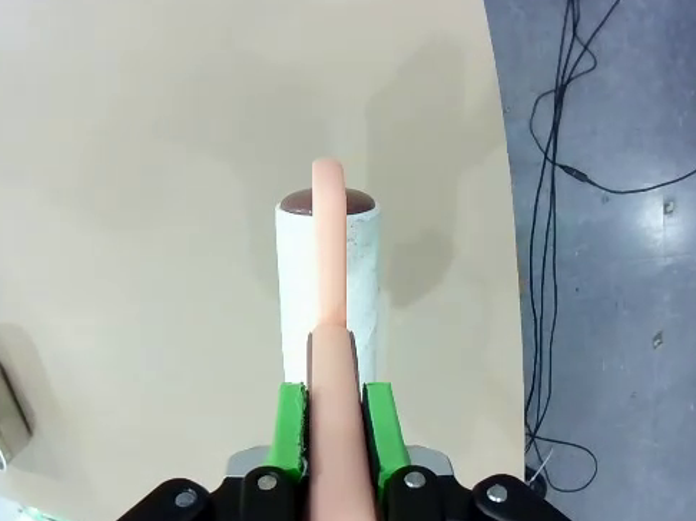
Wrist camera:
Give me the range from the camera to the roller at (328, 271).
17.9 centimeters.
Give the depth of the surface at (344, 305) relative to the camera.
18.1 centimeters.
Distance of the surface at (199, 384) from the lens?
38.7 centimeters.
Using depth, how far is the roller at (328, 271) from the surface at (406, 278)?
14.2 centimeters.
Quick one: depth of the table at (145, 149)?
33.7 centimeters.
Estimate the extra distance from the camera to the surface at (199, 357) compared with the surface at (355, 62).
9.5 centimeters.
Report the depth difference of the surface at (47, 402) with respect to the surface at (406, 278).
14.6 centimeters.
